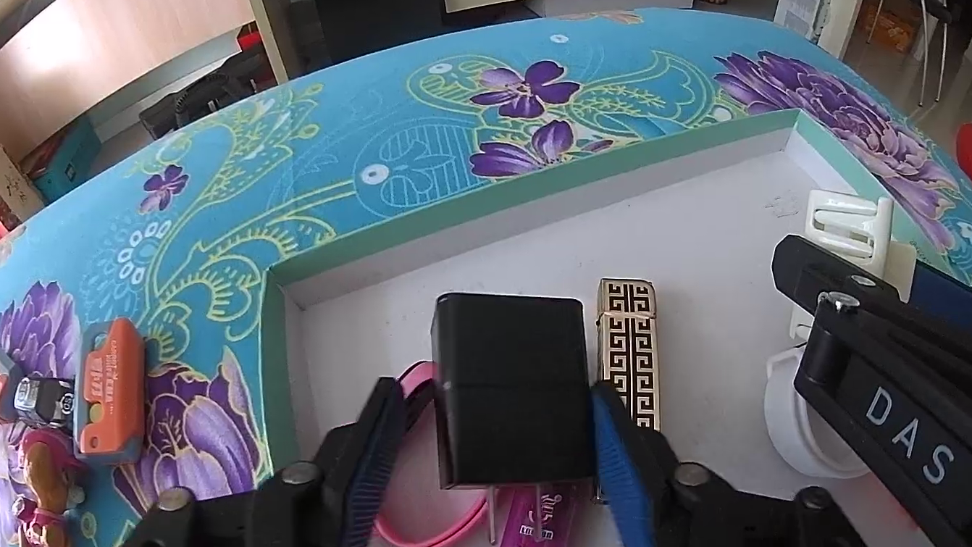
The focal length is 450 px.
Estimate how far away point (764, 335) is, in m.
0.15
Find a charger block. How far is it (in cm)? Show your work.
Position in the image: (511, 391)
Endpoints: (433, 394), (588, 383)
Apparent span = sqrt((588 - 433)**2 + (394 - 383)**2) = 155 px
Actual span ~ 3.9 cm
Distance = focal length * actual span / apparent span = 450 * 3.9 / 155 = 11.3 cm
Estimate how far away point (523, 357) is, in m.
0.11
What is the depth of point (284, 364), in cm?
14.8
